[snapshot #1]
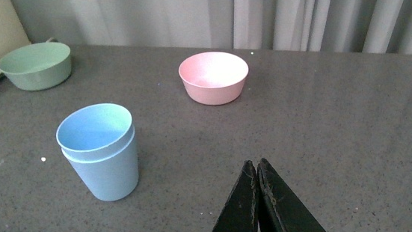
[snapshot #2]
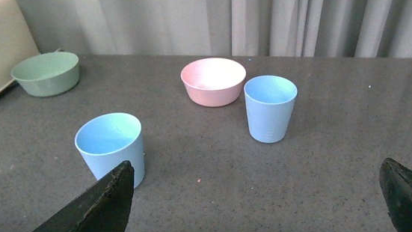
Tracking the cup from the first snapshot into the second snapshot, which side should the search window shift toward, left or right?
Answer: right
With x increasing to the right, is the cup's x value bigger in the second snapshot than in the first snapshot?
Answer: yes
